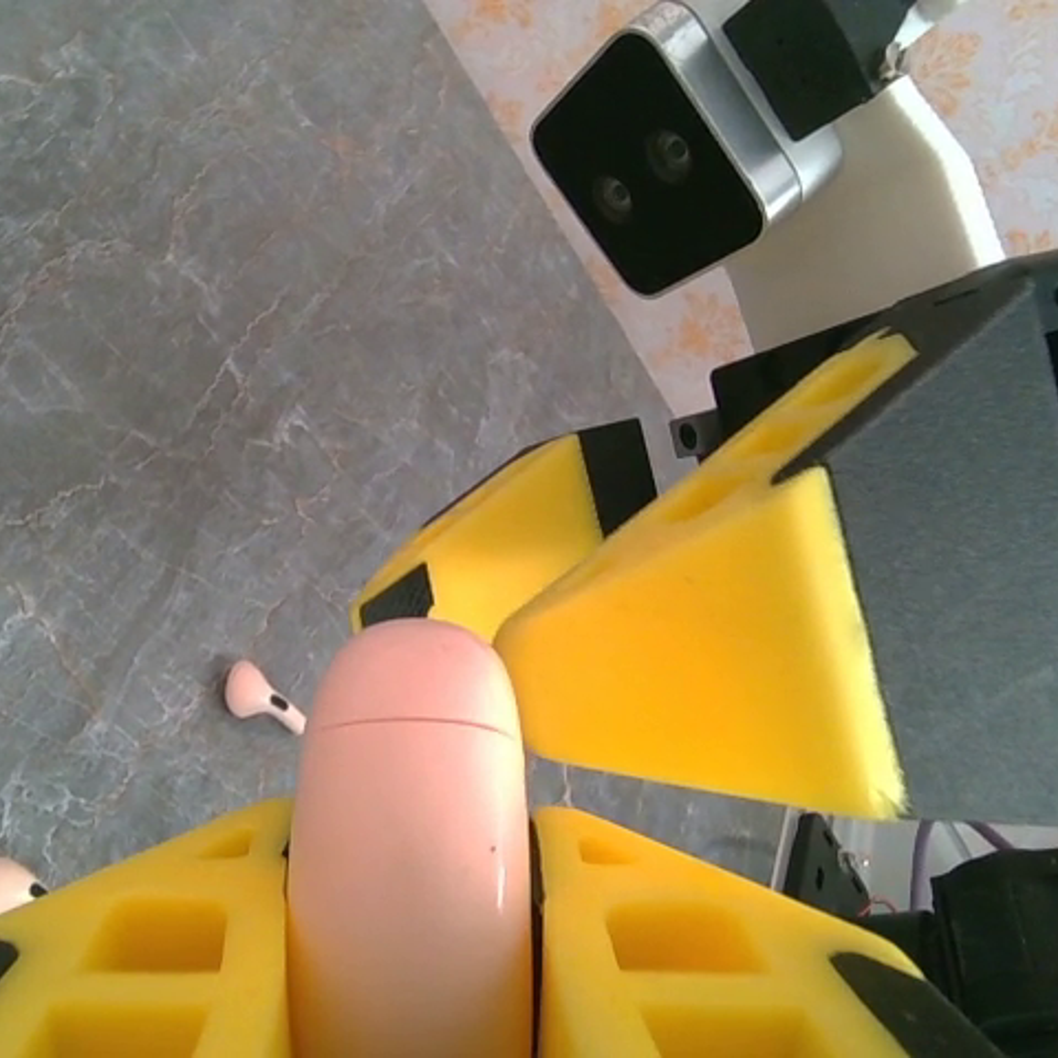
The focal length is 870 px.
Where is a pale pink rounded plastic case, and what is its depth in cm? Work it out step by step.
Position in the image: (408, 772)
Edges: (292, 837), (530, 837)
Span in the image = 530 - 292 = 238 px
Actual span ~ 1.9 cm
Distance = focal length * actual span / span in the image = 870 * 1.9 / 238 = 6.9 cm
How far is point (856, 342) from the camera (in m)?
0.117
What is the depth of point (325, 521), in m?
0.321
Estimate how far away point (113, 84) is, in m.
0.329
